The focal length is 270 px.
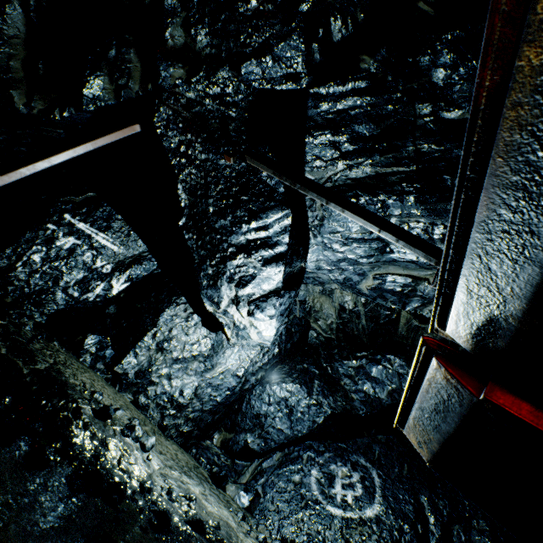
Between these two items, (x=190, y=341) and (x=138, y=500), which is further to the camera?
(x=190, y=341)

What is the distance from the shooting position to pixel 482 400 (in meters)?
1.49

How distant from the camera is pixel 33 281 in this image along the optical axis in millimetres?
6145

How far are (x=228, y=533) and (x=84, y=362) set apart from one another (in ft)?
15.7

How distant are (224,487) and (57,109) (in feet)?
28.1

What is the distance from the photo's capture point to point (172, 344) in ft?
24.3

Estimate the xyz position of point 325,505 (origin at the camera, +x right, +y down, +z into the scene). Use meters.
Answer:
(1.33, 5.77, 6.70)

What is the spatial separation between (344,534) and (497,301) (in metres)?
7.60

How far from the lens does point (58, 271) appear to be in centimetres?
638

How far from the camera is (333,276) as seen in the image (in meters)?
7.03

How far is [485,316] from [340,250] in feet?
16.2

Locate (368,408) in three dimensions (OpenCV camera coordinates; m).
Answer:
(2.98, 4.20, 8.33)

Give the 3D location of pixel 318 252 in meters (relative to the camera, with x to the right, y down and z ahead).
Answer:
(1.12, -0.46, 6.48)

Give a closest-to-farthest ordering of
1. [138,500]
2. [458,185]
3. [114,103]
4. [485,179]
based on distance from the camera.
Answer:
1. [485,179]
2. [458,185]
3. [114,103]
4. [138,500]

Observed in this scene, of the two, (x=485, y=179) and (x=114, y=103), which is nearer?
(x=485, y=179)

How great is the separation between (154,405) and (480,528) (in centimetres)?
814

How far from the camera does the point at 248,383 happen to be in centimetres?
861

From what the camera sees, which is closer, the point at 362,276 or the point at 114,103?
the point at 114,103

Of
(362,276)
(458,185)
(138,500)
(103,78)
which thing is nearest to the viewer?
(458,185)

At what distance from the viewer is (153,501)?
3881 millimetres

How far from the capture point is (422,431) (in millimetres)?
2359

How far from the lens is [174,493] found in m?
4.32

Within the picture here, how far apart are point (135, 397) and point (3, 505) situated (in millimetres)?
5453
